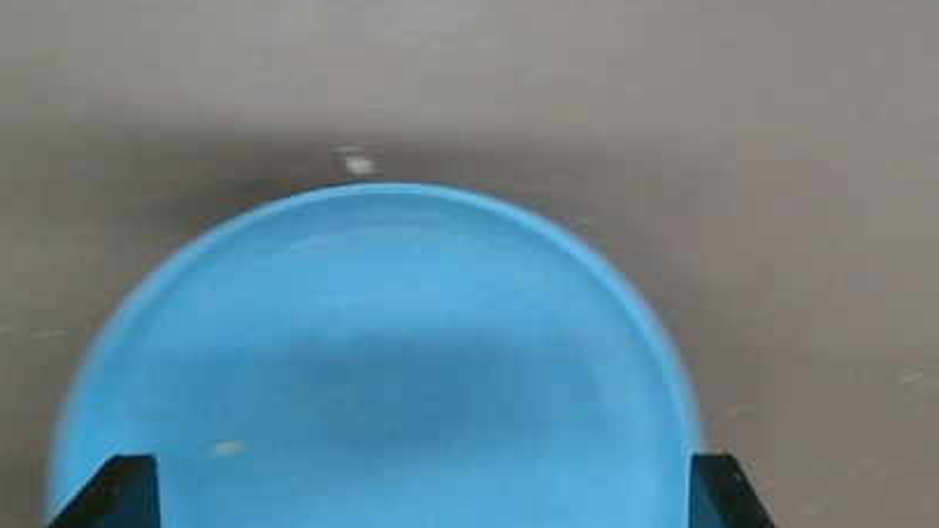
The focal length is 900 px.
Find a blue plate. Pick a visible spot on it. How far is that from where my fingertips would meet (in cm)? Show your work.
Where the fingertips would meet: pixel (427, 474), depth ≈ 16.4 cm
Blue plate: pixel (412, 412), depth ≈ 29.8 cm
Ahead = object depth - fingertip depth = 29.8 - 16.4 = 13.4 cm
Right of the fingertips ≈ -1.3 cm
Down from the fingertips ≈ 3.0 cm
Distance = √(ahead² + right² + down²) = √(13.4² + (-1.3)² + 3.0²) = 13.8 cm
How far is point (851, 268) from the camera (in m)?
0.323
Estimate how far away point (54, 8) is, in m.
0.281
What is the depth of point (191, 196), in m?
0.291
